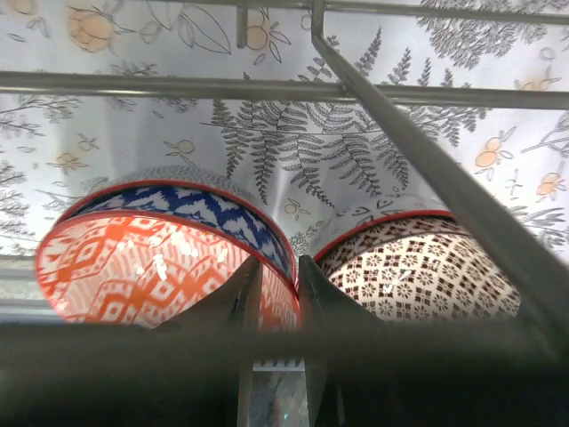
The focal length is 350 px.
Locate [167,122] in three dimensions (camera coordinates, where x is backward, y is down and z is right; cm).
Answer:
(-17.9, -5.0, -6.2)

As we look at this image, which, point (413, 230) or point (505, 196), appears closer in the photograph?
point (413, 230)

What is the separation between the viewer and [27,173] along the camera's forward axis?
0.19 m

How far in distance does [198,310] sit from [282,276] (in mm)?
55

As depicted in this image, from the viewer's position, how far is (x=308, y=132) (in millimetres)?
191

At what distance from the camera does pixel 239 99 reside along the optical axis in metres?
0.17

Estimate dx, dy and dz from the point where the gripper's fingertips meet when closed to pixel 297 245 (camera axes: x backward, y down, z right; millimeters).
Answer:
(-91, 0, 12)

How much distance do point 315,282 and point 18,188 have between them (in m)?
0.18

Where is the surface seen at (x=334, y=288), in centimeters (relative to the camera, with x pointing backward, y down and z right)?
(-10.6, 2.1, 1.5)

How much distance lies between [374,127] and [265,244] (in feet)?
0.33

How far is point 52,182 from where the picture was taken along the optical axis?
0.632ft

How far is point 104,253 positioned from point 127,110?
0.07 metres

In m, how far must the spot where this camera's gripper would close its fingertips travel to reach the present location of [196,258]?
0.05

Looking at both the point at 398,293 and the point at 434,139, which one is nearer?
the point at 434,139

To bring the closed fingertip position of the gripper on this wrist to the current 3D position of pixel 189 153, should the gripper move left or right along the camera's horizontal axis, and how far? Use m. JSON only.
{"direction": "left", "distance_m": 0.050}

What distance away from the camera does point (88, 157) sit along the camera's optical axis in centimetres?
18.6

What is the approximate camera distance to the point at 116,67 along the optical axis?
6.34 inches

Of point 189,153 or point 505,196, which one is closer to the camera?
point 189,153

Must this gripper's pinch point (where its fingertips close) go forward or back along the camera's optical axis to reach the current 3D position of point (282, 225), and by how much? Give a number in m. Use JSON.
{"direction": "forward", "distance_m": 0.079}

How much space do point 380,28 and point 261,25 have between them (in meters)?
0.06

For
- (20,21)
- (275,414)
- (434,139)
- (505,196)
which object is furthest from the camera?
(275,414)

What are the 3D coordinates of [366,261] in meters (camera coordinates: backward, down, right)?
(-0.225, 0.028, 0.053)

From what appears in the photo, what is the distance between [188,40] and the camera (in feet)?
0.52

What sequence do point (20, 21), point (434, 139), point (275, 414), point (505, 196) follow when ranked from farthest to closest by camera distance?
point (275, 414)
point (505, 196)
point (434, 139)
point (20, 21)

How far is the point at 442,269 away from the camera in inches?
8.55

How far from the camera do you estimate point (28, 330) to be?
3.3cm

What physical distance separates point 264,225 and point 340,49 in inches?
3.70
